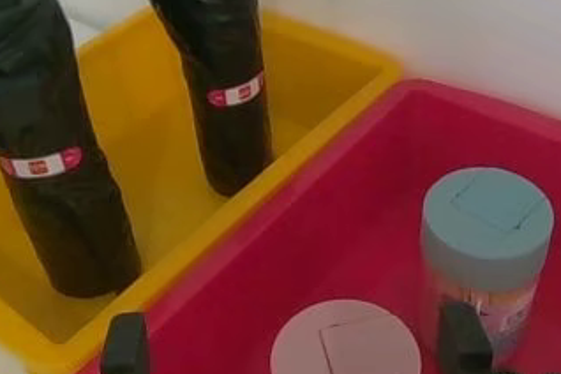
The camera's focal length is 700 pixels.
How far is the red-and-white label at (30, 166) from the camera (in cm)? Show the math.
Real span ≈ 3.3 cm
Edges: (3, 170), (80, 159)
Span in the image = √((80 − 3)² + (170 − 159)²) = 78 px
Depth = focal length × real span / span in the image = 700 × 3.3 / 78 = 29.6 cm
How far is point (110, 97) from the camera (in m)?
0.44
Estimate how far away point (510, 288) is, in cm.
26.5
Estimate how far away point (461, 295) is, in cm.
27.2
